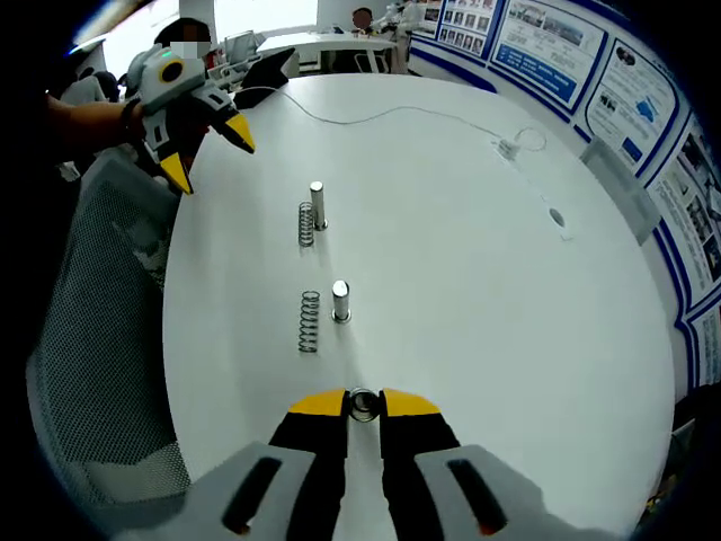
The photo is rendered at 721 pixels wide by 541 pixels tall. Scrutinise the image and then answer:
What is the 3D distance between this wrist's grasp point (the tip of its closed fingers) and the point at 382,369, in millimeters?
66

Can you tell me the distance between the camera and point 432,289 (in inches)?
8.94

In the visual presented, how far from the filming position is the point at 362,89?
1.546 ft

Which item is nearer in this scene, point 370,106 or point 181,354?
point 181,354

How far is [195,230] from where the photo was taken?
0.781 ft

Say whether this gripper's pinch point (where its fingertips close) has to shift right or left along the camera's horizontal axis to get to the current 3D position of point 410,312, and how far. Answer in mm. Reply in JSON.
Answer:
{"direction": "right", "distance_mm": 38}

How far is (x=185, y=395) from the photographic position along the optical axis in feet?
0.51

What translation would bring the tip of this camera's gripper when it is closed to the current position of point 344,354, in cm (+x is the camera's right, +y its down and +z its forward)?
(-2.2, 0.3, 6.7)

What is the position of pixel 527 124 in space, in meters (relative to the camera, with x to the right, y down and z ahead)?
(0.564, -0.529, 0.546)

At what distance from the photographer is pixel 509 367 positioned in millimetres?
195

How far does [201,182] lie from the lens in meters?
0.28

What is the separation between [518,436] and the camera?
0.16 meters

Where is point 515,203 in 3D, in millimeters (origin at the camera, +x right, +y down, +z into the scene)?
(239, -117, 309)

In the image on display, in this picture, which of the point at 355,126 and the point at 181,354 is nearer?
the point at 181,354

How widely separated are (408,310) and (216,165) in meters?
0.36

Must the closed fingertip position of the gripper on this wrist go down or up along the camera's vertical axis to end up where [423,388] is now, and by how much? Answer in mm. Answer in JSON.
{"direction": "down", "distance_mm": 33}

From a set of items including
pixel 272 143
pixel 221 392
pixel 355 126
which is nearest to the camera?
pixel 221 392

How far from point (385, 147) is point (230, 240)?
266 millimetres

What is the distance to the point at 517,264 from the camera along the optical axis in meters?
0.25

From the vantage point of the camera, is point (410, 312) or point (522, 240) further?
point (522, 240)

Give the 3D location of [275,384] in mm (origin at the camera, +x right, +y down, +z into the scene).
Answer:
(-75, 90, 175)

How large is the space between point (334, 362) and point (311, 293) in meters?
0.07

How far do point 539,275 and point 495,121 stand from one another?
506 millimetres

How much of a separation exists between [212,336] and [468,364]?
0.792ft

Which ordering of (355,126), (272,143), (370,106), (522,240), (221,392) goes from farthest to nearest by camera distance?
(370,106) > (355,126) > (272,143) > (522,240) > (221,392)

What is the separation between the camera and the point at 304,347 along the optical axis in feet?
0.63

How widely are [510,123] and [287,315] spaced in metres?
0.77
